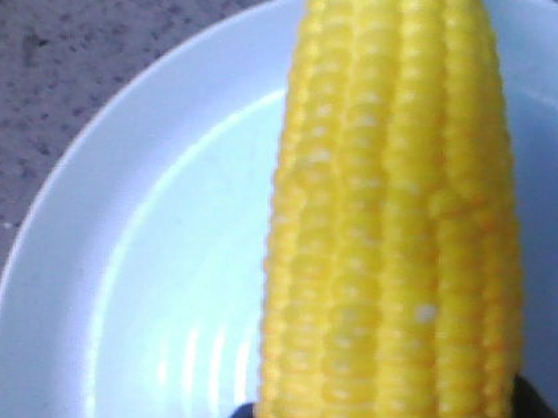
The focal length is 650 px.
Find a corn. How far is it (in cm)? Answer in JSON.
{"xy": [392, 322], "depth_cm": 9.1}
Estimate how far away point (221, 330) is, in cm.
16.5
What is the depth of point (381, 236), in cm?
9.4
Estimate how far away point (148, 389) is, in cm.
16.6
